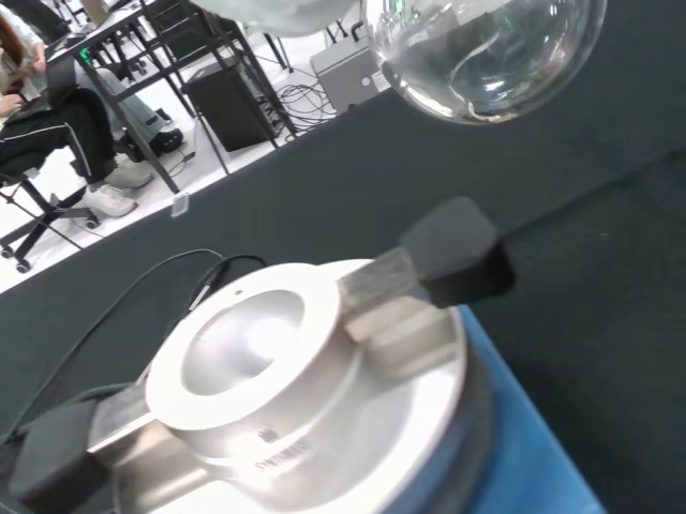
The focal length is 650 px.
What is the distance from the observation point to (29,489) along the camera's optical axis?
224 millimetres

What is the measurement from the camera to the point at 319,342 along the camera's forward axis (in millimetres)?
207

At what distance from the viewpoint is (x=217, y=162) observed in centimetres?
308.4

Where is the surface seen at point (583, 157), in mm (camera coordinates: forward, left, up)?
(440, -159, 67)

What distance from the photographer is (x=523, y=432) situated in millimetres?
224

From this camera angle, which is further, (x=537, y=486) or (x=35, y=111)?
(x=35, y=111)

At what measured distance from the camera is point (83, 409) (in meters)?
0.249

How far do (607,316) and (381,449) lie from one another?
0.175 m

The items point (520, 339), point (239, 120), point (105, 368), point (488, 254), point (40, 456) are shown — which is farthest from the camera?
point (239, 120)

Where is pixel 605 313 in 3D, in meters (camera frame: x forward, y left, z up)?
(0.328, -0.129, -0.028)

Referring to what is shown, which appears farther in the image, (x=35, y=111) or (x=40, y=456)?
(x=35, y=111)

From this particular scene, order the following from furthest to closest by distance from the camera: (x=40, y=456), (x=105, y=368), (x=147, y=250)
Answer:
1. (x=147, y=250)
2. (x=105, y=368)
3. (x=40, y=456)

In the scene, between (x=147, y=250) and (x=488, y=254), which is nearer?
(x=488, y=254)

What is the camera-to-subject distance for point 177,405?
0.217 m

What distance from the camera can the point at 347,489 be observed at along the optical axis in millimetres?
194

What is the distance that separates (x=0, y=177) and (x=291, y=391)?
3135 mm

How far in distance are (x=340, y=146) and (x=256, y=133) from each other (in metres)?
2.314

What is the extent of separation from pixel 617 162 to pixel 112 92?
3092 mm

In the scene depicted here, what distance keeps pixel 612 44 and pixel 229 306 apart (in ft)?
1.449

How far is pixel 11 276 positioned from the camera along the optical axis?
321.1 cm

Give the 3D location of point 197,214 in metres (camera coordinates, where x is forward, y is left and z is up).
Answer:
(0.675, 0.153, 0.045)

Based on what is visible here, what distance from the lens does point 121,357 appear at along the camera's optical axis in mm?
517

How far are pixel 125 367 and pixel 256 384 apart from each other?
12.99 inches
